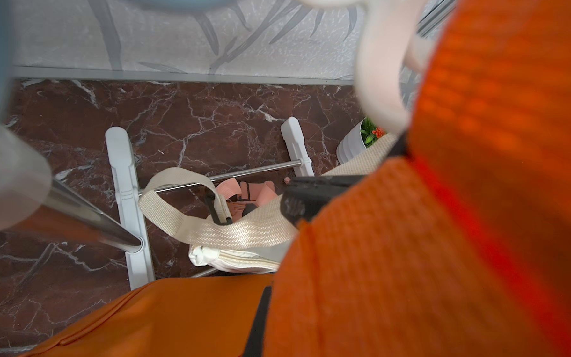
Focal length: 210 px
I need to know: is the spot at column 146, row 136 over 30 cm from the camera? True or false? True
I need to know: is the spot at column 78, row 149 over 80 cm from the camera? True or false? False
I need to know: is the spot at column 216, row 105 over 70 cm from the camera? True or false? False
I need to know: is the spot at column 66, row 154 over 26 cm from the camera? True or false? True
I need to know: is the spot at column 86, row 25 over 15 cm from the camera? True or false? True
